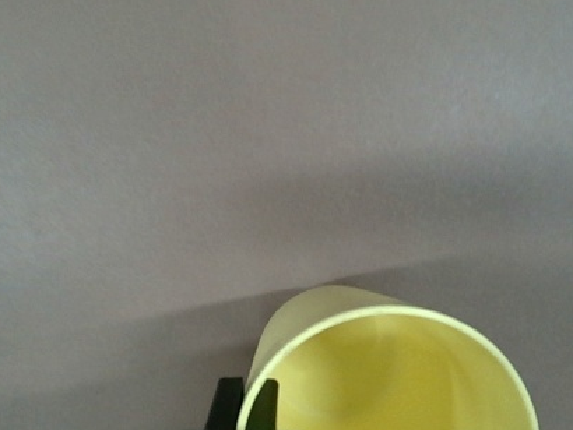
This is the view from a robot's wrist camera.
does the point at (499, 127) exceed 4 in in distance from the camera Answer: Yes
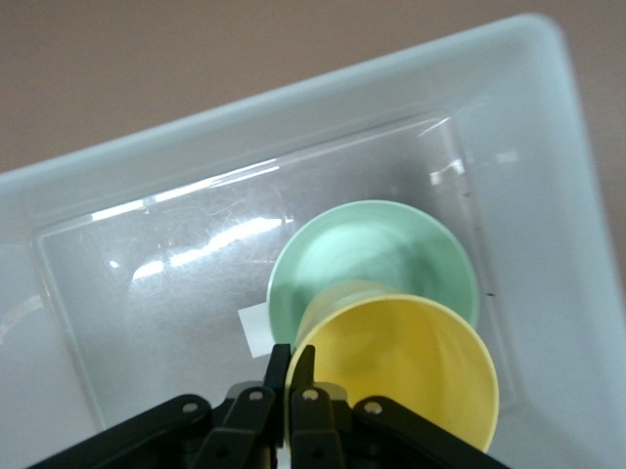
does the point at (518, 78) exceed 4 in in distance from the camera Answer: Yes
